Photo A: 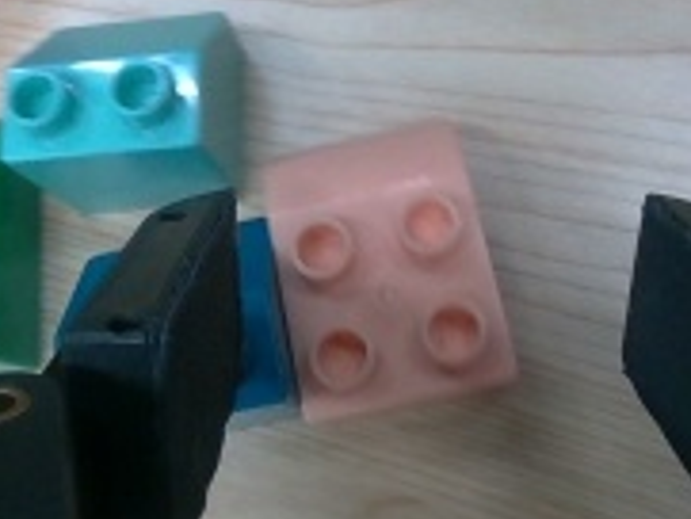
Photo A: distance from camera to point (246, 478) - 0.139m
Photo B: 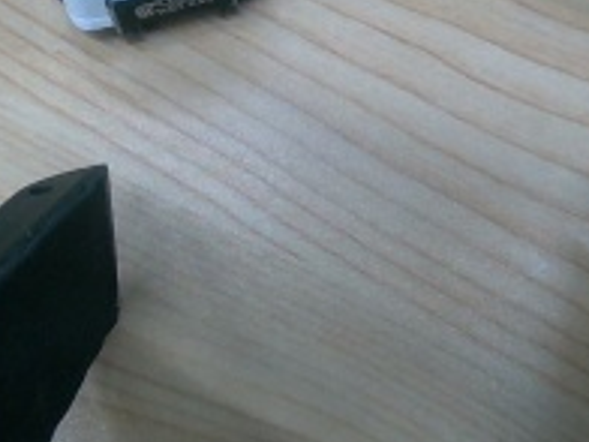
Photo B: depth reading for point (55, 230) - 0.074m
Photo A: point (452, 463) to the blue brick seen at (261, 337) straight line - 0.038m
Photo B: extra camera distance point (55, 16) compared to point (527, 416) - 0.032m
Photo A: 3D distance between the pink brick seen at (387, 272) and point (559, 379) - 0.036m
